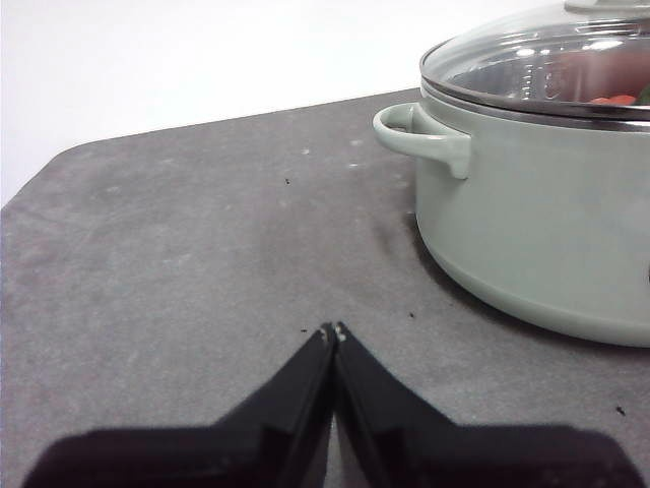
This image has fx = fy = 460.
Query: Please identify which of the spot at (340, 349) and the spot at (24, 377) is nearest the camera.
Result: The spot at (340, 349)
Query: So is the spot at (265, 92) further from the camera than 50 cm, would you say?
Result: Yes
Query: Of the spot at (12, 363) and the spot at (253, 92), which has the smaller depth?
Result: The spot at (12, 363)
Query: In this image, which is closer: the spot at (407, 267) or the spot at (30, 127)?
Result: The spot at (407, 267)
